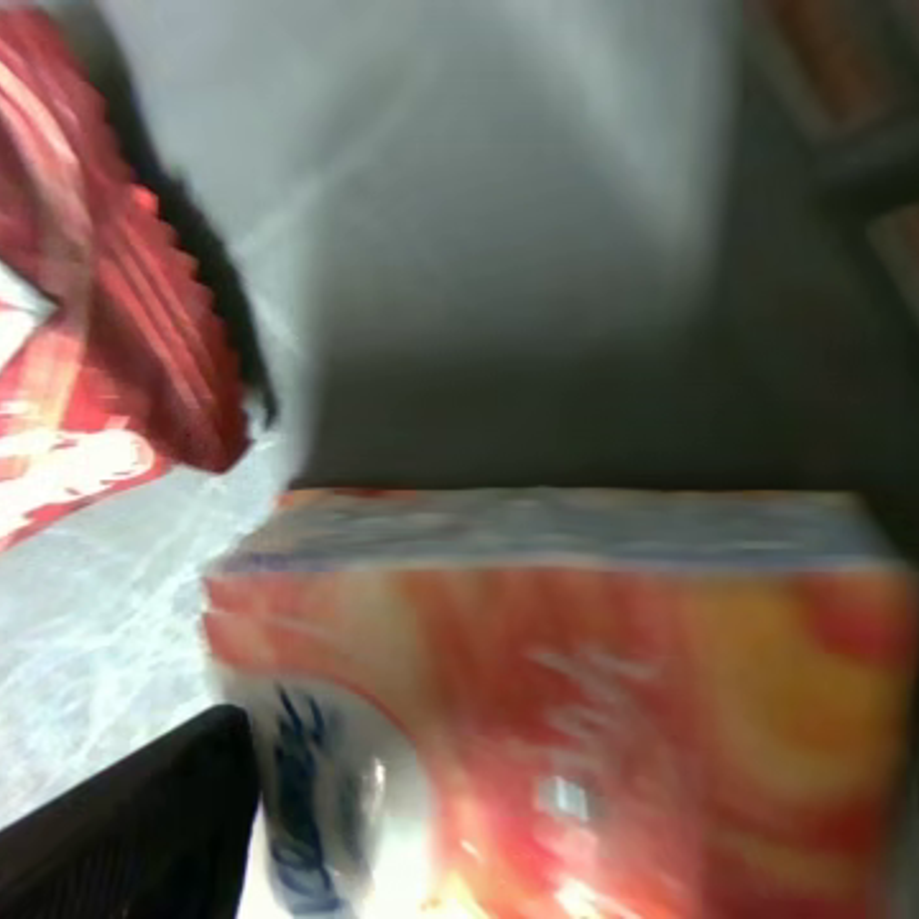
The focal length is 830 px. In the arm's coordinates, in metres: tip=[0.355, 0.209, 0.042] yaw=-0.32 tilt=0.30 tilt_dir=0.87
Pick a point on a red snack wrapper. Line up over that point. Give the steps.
Red snack wrapper: at (3, 368)
Spot straight below the gripper: (576, 754)
Gap right in the image ≈ -0.059 m
Gap up in the image ≈ 0.044 m
Image right, in the arm's axes = (cos(yaw), sin(yaw)) = (cos(-0.32), sin(-0.32)) = (0.949, -0.315)
Image up, in the arm's axes = (-sin(yaw), cos(yaw)) = (0.315, 0.949)
Move = gap right · image right + gap up · image up = -0.059 · (0.949, -0.315) + 0.044 · (0.315, 0.949) = (-0.042, 0.060) m
Target = tip + move = (0.355, 0.209) + (-0.042, 0.060) = (0.313, 0.269) m
Distance to move = √((-0.042)² + 0.060²) = 0.073 m
Lined up already (within 0.02 m)? 0.073 ≥ 0.02, so no
